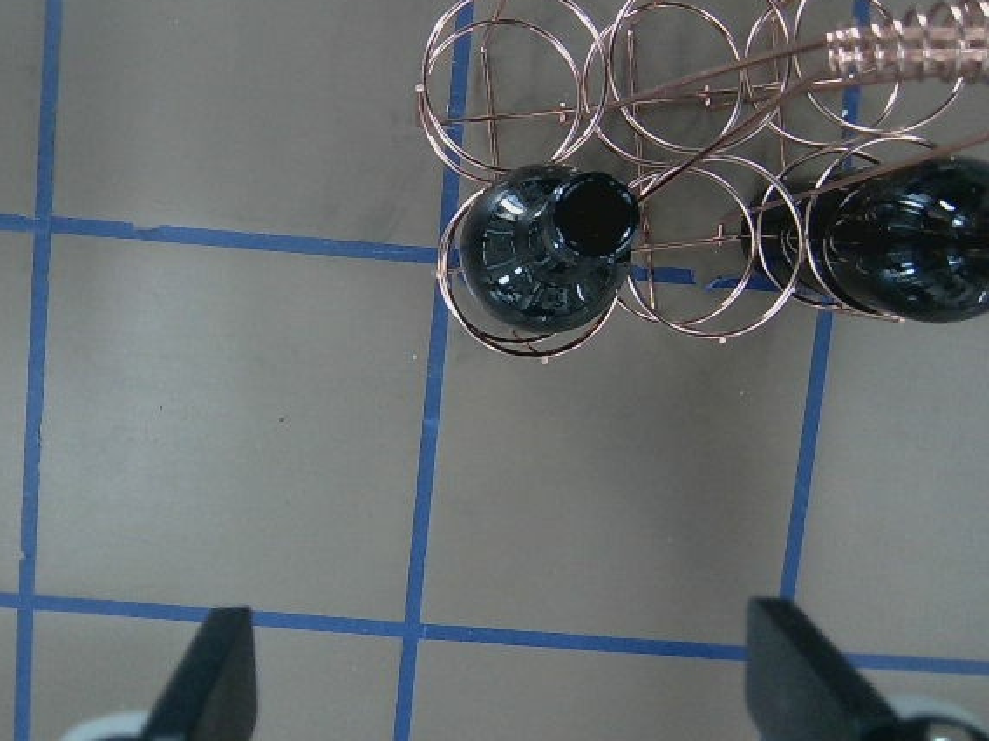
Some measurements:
- the basket at (x=658, y=61) left-right offset: right 12.1 cm
- tool tip to the basket at (x=658, y=61) along axis: 34.0 cm
